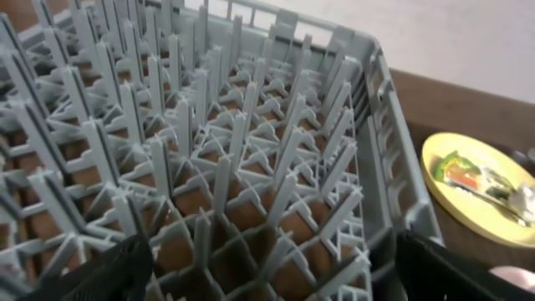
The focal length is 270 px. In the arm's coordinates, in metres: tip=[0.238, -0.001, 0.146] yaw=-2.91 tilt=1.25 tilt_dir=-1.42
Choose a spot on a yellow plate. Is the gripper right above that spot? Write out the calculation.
Yellow plate: pixel (476, 225)
Going straight down, the gripper lands: below the picture
Offset right in the picture ≈ 0.291 m
Offset up in the picture ≈ 0.123 m
Picture right, in the arm's axes = (cos(yaw), sin(yaw)) = (cos(-2.91), sin(-2.91)) = (-0.973, -0.230)
Picture up, in the arm's axes = (-sin(yaw), cos(yaw)) = (0.230, -0.973)
Move = offset right × picture right + offset up × picture up = 0.291 × (-0.973, -0.230) + 0.123 × (0.230, -0.973) = (-0.255, -0.187) m
Goal = tip + move = (0.238, -0.001) + (-0.255, -0.187) = (-0.017, -0.188) m
Distance to move = √((-0.255)² + (-0.187)²) = 0.316 m
Lined up (within 0.02 m)? 0.316 ≥ 0.02, so no
